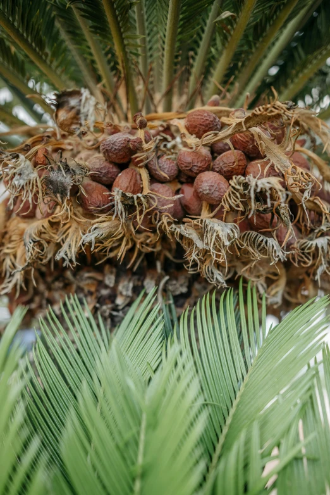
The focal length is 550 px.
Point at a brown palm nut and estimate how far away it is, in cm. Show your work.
Position in the image: (120, 147)
Edges: (100, 151), (141, 142)
Apparent span = √((141 − 100)² + (151 − 142)²) = 42 px
Actual span ≈ 4.0 cm
Distance = focal length × actual span / apparent span = 550 × 4.0 / 42 = 52.4 cm
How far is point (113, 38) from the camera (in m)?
0.572
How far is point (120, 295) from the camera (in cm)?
59.5
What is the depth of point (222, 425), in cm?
43.7
